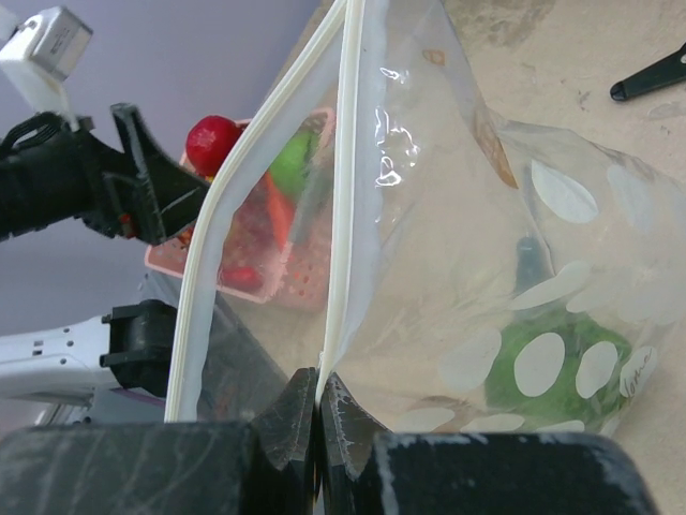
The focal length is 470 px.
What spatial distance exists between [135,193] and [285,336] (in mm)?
262

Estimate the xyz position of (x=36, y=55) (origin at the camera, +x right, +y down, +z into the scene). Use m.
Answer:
(-0.186, -0.123, 0.274)

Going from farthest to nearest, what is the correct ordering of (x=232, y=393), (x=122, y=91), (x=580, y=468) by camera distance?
(x=122, y=91) > (x=232, y=393) > (x=580, y=468)

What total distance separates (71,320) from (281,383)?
0.430m

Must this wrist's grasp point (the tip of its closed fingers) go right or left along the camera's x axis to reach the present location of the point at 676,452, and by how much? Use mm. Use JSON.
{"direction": "right", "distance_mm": 210}

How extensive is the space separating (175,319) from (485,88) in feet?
1.300

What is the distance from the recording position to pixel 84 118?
12.12 inches

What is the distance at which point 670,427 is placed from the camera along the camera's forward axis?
0.290m

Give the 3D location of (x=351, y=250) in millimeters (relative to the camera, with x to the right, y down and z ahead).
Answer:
(2, -2, 121)

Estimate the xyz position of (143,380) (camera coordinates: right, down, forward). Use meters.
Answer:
(-0.200, 0.123, 0.454)

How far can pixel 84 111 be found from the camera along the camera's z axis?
24.25 inches

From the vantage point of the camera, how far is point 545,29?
17.48 inches

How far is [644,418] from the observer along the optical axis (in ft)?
0.983

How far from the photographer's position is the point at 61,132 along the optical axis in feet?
0.984

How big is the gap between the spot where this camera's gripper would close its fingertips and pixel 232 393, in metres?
0.426

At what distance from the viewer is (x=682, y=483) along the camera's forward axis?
278 mm

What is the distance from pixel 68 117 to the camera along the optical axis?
11.85 inches

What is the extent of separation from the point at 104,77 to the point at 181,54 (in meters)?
0.112

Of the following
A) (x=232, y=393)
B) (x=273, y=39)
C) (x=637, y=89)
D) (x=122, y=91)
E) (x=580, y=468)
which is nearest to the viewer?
(x=580, y=468)

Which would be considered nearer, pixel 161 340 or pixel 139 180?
pixel 139 180

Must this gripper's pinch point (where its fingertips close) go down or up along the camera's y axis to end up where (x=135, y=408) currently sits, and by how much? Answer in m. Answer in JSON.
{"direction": "down", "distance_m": 0.187}

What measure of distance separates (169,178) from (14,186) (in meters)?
0.100

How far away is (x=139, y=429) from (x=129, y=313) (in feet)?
1.587

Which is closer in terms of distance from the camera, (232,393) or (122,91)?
(232,393)

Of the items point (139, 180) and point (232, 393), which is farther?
point (232, 393)

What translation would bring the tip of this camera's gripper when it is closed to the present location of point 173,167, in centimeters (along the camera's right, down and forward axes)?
(-12.0, -10.5, 20.1)

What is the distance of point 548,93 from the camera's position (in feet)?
1.377
